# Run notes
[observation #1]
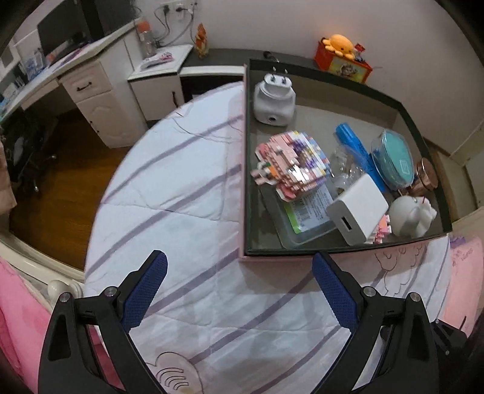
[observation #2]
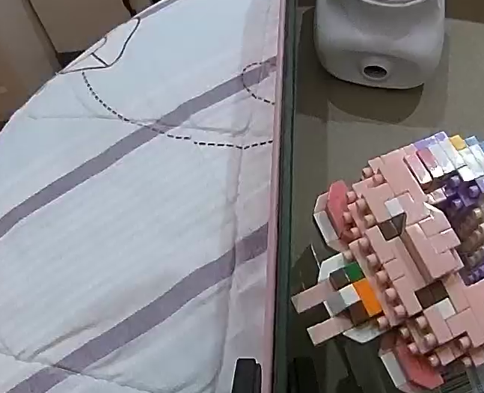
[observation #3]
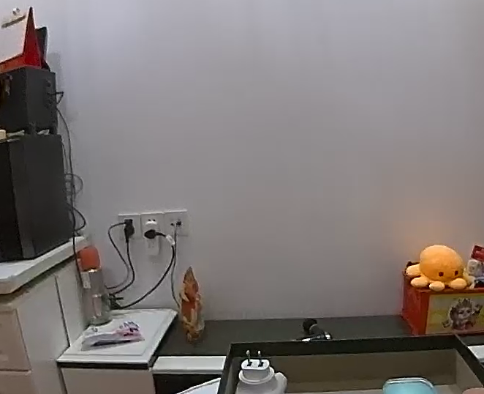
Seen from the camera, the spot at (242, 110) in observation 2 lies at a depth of 17.5 centimetres.
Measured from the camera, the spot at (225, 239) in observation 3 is 150.4 centimetres away.
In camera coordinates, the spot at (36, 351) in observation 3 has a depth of 109.2 centimetres.
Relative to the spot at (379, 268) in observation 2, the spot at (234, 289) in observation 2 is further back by 5.4 centimetres.
